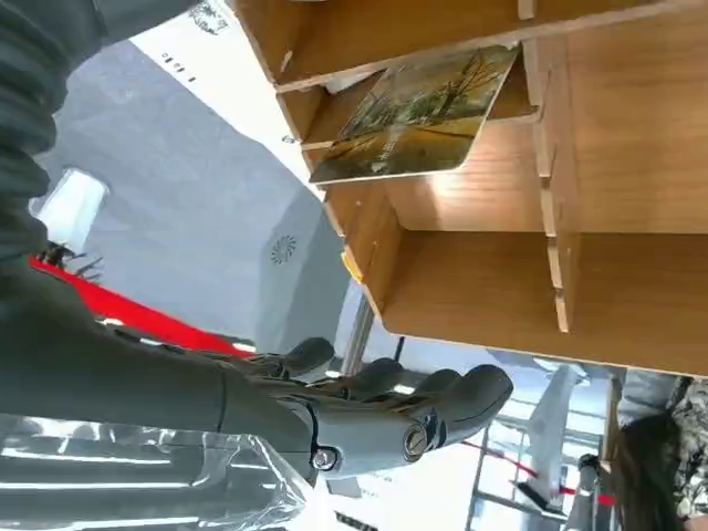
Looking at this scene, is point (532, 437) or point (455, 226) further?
point (532, 437)

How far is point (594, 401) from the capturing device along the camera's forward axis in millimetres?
3635

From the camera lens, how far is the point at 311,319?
1287 mm

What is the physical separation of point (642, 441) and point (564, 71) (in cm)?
72.3

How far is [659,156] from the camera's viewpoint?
18.5 centimetres

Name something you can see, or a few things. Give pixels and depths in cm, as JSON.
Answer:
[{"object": "card", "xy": [416, 115], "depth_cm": 15.0}]

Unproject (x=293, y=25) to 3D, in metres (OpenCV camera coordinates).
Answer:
(-0.024, -0.096, 0.192)

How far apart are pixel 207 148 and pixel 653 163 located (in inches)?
81.30

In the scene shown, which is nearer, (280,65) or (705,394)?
(280,65)

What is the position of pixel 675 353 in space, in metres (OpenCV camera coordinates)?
(0.127, 0.035, 0.184)

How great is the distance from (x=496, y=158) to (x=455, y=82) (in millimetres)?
72

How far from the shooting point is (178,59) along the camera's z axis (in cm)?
27.3

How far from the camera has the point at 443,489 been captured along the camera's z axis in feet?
15.38

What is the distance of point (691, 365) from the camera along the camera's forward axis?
0.18 m

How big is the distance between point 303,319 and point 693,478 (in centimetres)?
88.5

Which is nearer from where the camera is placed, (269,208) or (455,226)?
(455,226)

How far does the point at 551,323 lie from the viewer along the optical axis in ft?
0.70

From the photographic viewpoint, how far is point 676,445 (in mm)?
667
